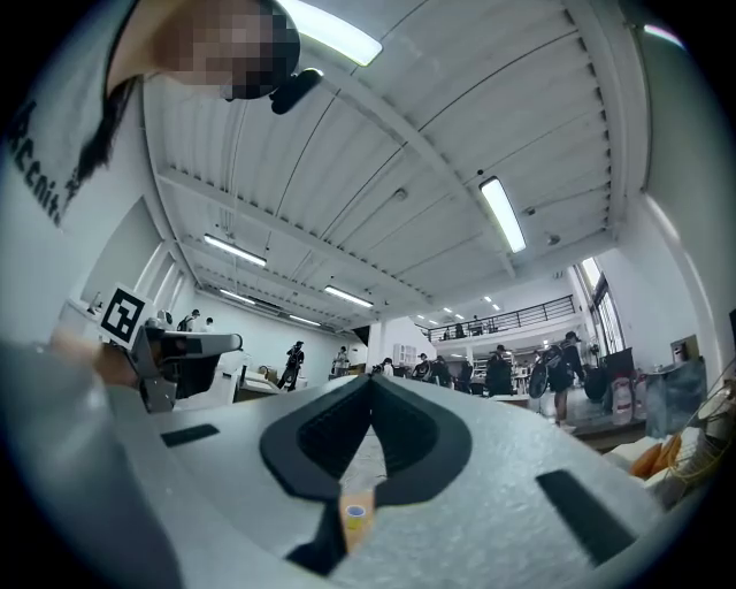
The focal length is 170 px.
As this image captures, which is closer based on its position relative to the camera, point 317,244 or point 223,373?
point 317,244

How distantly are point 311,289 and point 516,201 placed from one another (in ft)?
14.37

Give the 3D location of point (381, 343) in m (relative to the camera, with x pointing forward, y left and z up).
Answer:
(4.835, -0.272, -1.583)

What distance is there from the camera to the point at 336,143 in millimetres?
1322

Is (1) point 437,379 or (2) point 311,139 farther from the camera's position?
(1) point 437,379

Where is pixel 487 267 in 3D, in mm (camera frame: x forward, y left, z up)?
(2734, -2058, 379)

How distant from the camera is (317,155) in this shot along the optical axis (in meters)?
1.44

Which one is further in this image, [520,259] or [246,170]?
[520,259]

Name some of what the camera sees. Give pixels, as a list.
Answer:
- tape roll (357, 513)

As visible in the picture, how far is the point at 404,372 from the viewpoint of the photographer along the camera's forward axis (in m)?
4.07

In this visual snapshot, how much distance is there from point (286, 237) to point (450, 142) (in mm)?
2328

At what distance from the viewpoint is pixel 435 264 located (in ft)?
9.33

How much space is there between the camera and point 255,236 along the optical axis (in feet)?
8.53

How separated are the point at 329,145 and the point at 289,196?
0.86m

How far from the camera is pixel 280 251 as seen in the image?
9.684 feet

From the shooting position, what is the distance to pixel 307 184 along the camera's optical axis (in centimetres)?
174.5

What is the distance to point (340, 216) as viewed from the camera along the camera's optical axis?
2157 millimetres

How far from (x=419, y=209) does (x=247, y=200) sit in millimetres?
2305
